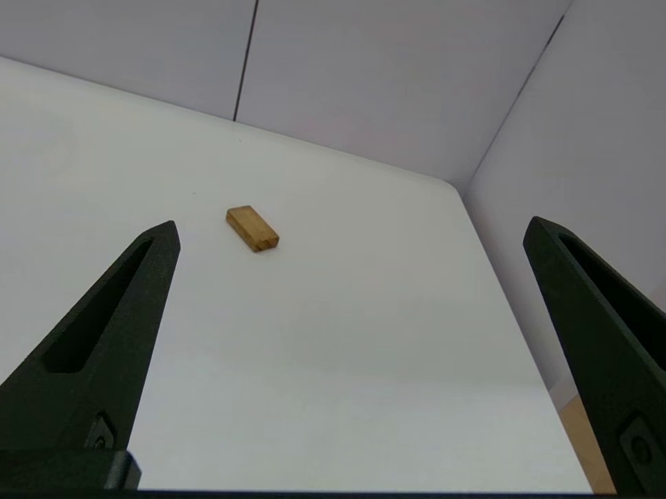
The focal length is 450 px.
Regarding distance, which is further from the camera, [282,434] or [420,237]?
[420,237]

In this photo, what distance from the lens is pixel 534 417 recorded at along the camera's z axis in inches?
15.22

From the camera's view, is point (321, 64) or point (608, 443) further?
point (321, 64)

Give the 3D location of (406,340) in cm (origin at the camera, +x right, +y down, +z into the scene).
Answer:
(6.7, 8.4, 41.6)

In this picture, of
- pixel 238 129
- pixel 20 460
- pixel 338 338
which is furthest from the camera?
pixel 238 129

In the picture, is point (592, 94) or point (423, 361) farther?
point (592, 94)

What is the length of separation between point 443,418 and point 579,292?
0.941ft

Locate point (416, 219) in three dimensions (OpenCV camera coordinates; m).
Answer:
(0.111, -0.041, 0.608)

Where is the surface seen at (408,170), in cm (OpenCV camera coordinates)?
(11.6, -12.4, 70.7)

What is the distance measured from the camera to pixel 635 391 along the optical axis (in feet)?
0.267

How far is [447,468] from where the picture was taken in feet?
1.058

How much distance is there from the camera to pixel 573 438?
380 mm

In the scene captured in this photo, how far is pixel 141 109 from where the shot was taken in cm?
62.0

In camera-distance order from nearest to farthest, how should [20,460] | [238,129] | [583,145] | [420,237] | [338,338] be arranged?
[20,460] < [338,338] < [583,145] < [420,237] < [238,129]

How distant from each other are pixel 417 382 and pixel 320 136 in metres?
0.417

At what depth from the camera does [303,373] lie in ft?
1.152

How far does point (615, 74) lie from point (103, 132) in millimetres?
585

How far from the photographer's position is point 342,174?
25.44 inches

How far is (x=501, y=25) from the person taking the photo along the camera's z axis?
22.97 inches

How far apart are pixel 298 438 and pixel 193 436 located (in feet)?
0.231

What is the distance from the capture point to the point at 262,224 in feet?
1.544

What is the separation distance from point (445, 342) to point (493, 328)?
69mm

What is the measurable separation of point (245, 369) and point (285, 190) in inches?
11.11
